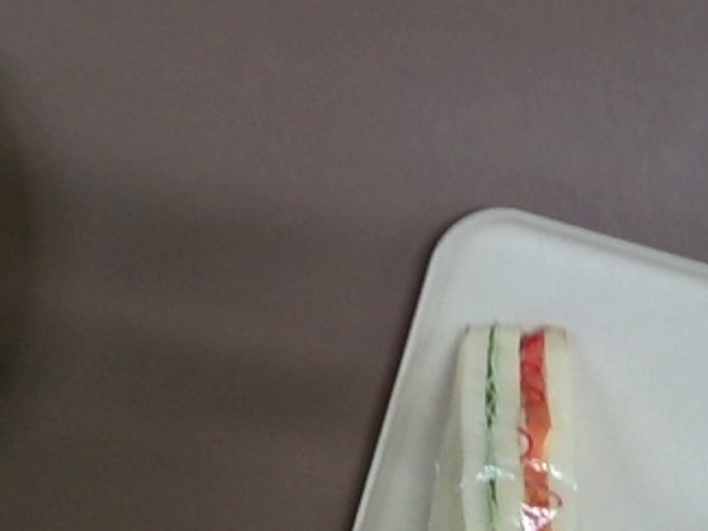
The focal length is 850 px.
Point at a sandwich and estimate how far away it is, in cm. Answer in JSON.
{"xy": [508, 503], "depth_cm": 35.1}
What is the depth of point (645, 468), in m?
0.408
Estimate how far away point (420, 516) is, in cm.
41.0
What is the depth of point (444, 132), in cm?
39.8
